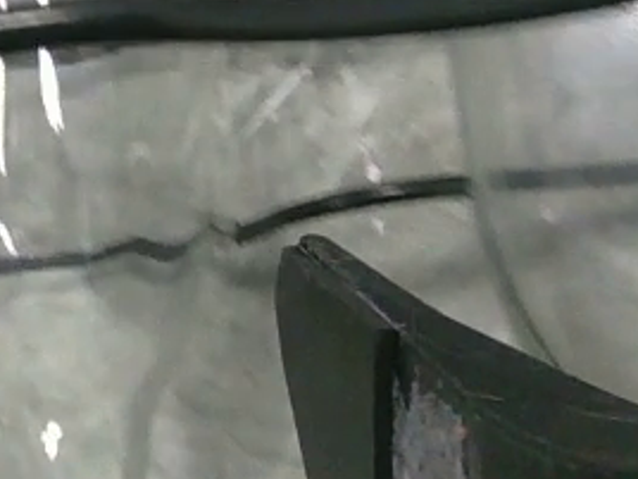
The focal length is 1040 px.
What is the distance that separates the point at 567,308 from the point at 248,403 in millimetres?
54

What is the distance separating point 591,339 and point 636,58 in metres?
0.043

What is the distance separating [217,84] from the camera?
0.614 feet

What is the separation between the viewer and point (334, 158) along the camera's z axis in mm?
183

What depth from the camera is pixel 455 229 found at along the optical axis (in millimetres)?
176

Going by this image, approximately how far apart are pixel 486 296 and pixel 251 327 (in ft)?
0.129

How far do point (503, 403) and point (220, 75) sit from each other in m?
0.111

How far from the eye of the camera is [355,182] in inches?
7.13

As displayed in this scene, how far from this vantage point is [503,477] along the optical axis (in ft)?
0.260

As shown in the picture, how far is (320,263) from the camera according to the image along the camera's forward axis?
0.135 metres

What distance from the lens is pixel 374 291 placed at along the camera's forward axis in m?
0.123

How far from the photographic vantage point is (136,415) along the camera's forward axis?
181 millimetres

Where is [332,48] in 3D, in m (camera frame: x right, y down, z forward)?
(0.002, -0.033, 0.184)

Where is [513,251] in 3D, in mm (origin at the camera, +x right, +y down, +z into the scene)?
(29, 1, 174)

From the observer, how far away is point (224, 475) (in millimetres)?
183

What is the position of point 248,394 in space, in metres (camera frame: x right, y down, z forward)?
(-0.013, 0.026, 0.184)

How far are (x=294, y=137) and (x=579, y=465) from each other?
120 mm
